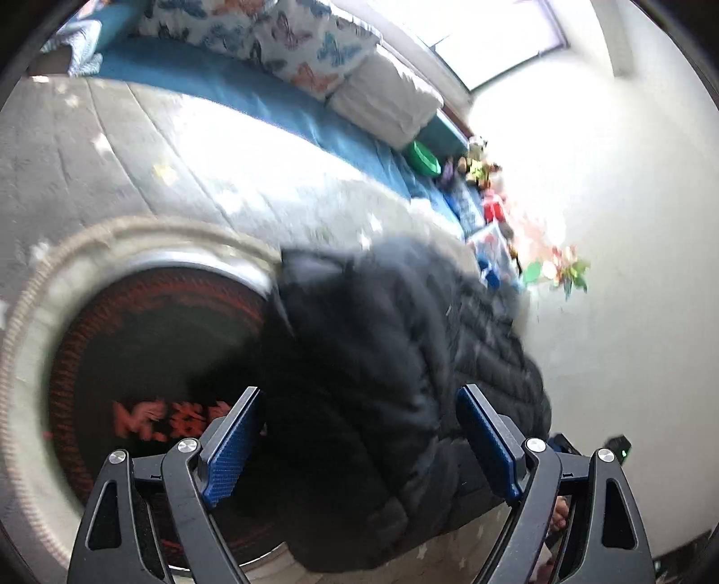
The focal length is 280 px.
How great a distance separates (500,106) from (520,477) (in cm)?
232.2

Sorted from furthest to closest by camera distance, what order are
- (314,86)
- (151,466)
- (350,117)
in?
(350,117), (314,86), (151,466)

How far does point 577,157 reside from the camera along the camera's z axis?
3.459ft

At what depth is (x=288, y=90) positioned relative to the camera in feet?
2.78

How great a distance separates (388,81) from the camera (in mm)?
935

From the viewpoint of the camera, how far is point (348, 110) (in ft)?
3.36

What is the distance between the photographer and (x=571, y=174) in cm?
108.9

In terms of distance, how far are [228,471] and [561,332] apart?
1.43m

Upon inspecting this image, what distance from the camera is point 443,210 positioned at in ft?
4.67

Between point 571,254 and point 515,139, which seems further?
point 515,139

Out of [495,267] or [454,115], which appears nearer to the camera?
[495,267]

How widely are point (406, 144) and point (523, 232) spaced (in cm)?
80.9

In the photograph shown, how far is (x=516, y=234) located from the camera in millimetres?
1344

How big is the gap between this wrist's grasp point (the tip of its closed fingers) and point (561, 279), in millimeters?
1425

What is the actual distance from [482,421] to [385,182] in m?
1.24

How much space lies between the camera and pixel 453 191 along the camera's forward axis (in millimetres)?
1479

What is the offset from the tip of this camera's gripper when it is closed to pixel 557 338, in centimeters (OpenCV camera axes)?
(94.6, 9.6, 97.7)

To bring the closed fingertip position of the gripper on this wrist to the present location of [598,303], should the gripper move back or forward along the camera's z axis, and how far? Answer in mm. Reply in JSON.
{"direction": "forward", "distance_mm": 828}

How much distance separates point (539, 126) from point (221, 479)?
208.6 centimetres

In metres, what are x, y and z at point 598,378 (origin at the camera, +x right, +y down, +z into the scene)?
(1.078, 0.303, 0.907)

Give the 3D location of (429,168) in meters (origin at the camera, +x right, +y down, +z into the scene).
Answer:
(0.379, -0.815, 1.402)

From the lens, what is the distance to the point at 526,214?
1305mm

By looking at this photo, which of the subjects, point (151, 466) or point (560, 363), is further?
point (560, 363)

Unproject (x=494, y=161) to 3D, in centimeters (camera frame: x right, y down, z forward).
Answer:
(86.0, -98.9, 148.0)

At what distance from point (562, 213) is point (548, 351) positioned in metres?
0.74

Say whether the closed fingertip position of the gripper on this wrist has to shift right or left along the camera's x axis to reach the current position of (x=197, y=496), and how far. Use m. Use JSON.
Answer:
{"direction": "left", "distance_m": 0.040}

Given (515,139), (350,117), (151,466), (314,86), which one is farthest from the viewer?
(515,139)
